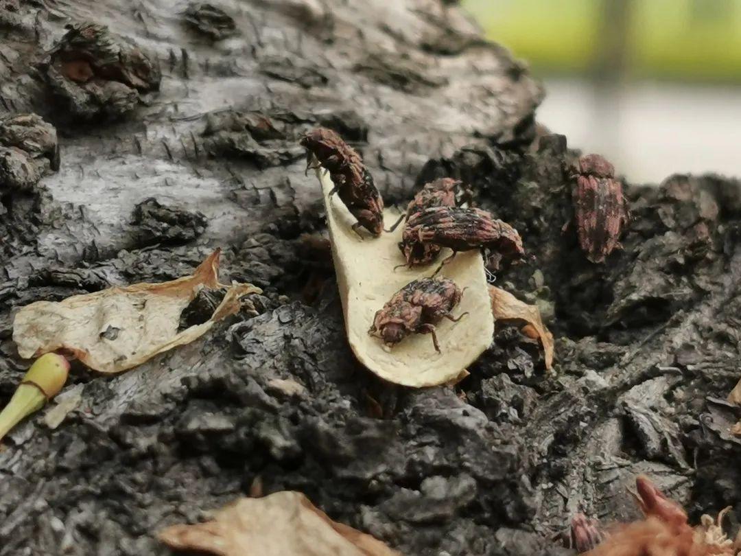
* **estimated 3D distance, point (547,193) to the withered leaf fragment at (123,321):** 3.7cm
* **estimated 3D distance, point (627,333) to the brown beetle at (464,232):** 1.6cm
* **estimated 3D distance, point (519,381) to point (661,219):** 2.2cm
* **the withered leaf fragment at (123,321) distance from lens:** 7.3cm
* **estimated depth of point (661,219):** 8.8cm
